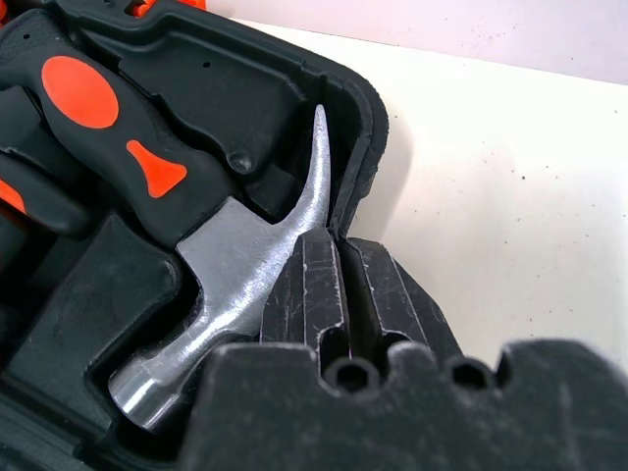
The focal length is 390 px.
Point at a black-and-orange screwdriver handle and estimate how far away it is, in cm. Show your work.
Location: (175, 185)
Opposite edges: (74, 156), (137, 92)
Span in pixels = √((137 - 74)² + (156 - 92)²) = 90 px
Real span ≈ 3.0 cm
Depth = focal length · real span / span in pixels = 390 · 3.0 / 90 = 13.0 cm
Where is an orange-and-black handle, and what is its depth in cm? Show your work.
Location: (26, 190)
Opposite edges: (28, 216), (50, 181)
Span in pixels = √((50 - 28)² + (216 - 181)²) = 41 px
Real span ≈ 1.3 cm
Depth = focal length · real span / span in pixels = 390 · 1.3 / 41 = 12.4 cm
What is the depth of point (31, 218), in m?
0.120
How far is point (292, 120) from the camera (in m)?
0.138
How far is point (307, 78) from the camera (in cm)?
13.5
